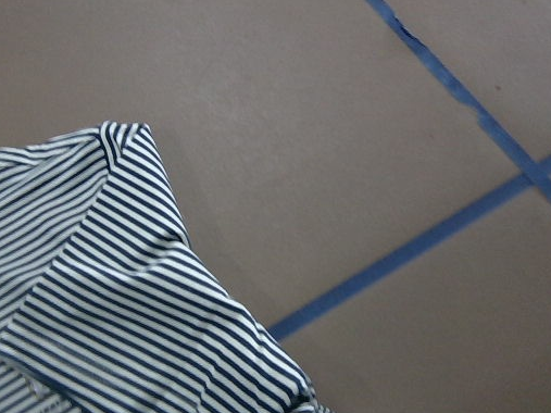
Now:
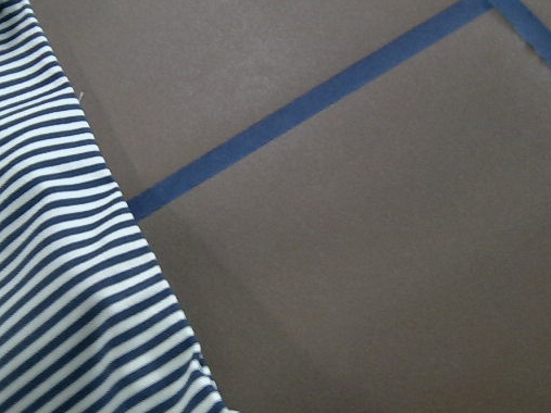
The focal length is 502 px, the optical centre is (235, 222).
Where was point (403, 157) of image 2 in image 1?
[481, 289]
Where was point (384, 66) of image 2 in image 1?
[462, 223]
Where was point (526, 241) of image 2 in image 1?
out of view
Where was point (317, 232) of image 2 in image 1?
[426, 340]
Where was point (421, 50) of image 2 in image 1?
[487, 213]
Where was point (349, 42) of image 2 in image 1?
[436, 204]
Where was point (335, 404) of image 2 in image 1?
out of view
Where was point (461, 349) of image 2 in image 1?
out of view
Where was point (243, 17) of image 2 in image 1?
[359, 181]
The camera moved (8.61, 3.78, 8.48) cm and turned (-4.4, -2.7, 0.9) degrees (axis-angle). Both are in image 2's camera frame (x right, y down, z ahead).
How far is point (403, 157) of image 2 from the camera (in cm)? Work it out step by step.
Same point in image 1: (481, 289)
Lens distortion: small
Corrected for the turn = (481, 289) rotated by (4.4, 2.7, -0.9) degrees = (510, 247)
Disparity in x = 510 - 403 = 107 px
Pixels from centre = 510 - 235 = 275 px
Depth = (focal length * move right - pixels from centre * move ahead) / disparity = (502 * 8.61 - 275 * 8.48) / 107 = (4322.22 - 2332) / 107 = 1990.22 / 107 = 18.6 cm
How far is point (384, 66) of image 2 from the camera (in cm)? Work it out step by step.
Same point in image 1: (462, 223)
Lens distortion: small
Corrected for the turn = (462, 223) rotated by (4.4, 2.7, -0.9) degrees = (492, 180)
Disparity in y = 180 - 66 = 114 px
Pixels from centre = 180 - 222 = -42 px
Depth = (focal length * move down - pixels from centre * move ahead) / disparity = (502 * 3.78 - (-42) * 8.48) / 114 = (1897.56 - (-356.16)) / 114 = 2253.72 / 114 = 19.8 cm
